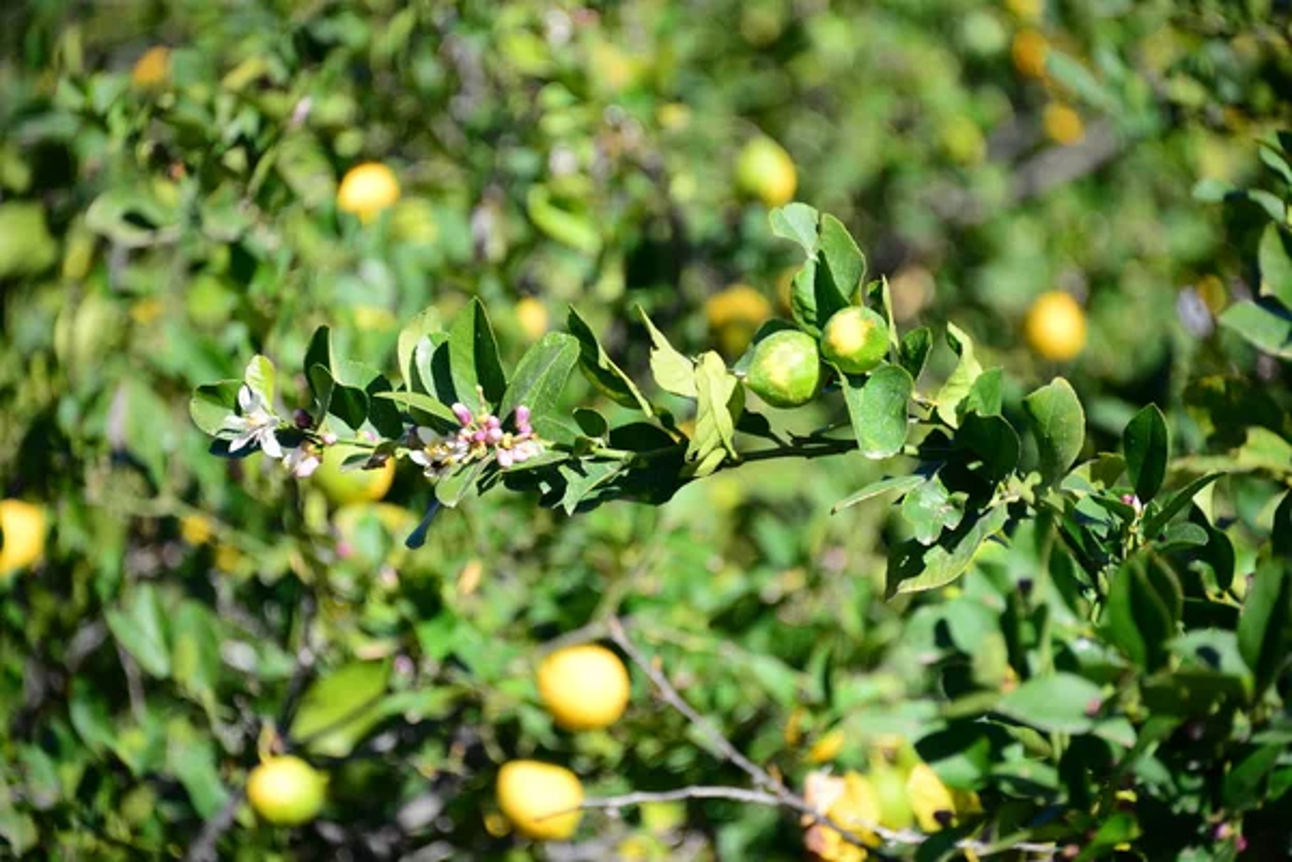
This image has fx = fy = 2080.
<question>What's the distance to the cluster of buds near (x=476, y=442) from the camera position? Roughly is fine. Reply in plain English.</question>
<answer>The cluster of buds near (x=476, y=442) sits about 103 cm away.</answer>
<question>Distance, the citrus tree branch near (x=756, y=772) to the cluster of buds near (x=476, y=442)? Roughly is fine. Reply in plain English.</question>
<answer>They're about 35 cm apart.</answer>
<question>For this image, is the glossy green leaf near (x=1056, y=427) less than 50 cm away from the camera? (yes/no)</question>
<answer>no</answer>
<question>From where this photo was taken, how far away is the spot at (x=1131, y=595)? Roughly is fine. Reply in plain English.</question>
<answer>The depth is 93 cm.</answer>
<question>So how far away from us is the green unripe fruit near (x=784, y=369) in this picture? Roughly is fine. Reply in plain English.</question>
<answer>The camera is 104 cm from the green unripe fruit near (x=784, y=369).</answer>
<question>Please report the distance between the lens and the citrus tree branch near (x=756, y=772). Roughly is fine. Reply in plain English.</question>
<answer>Looks like 127 cm.</answer>
